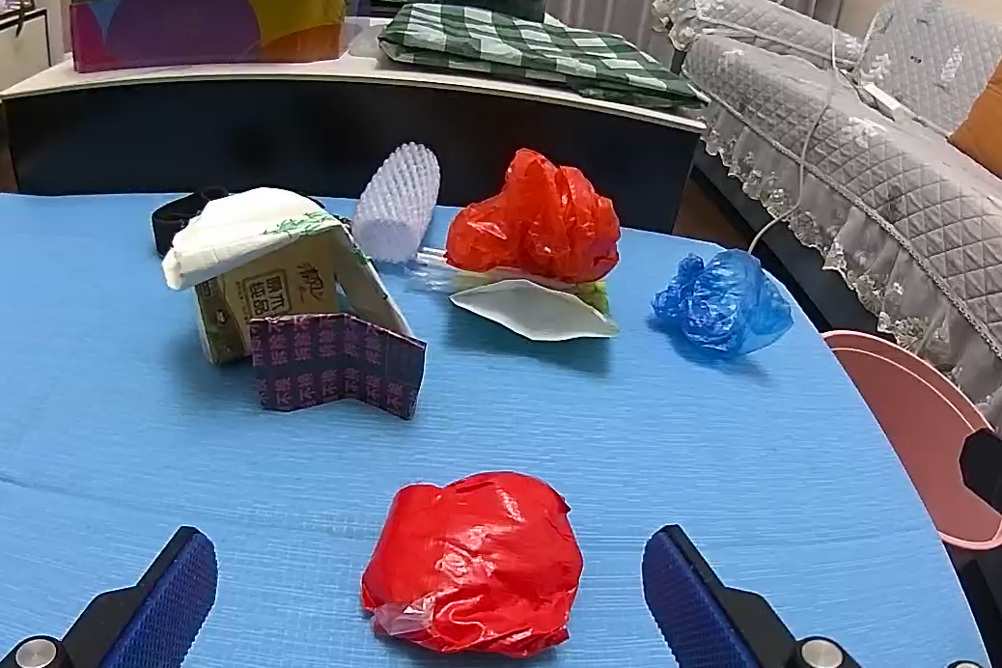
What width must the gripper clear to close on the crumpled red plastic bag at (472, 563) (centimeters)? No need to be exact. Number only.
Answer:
7
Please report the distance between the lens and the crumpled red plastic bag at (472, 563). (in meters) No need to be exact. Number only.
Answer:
0.19
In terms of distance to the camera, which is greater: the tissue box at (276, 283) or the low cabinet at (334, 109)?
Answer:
low cabinet
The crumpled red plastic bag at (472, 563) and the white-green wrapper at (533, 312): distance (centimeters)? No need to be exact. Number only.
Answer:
15
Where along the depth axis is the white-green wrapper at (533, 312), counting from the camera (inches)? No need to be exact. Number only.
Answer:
12
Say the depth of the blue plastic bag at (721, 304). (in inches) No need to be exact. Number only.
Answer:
13
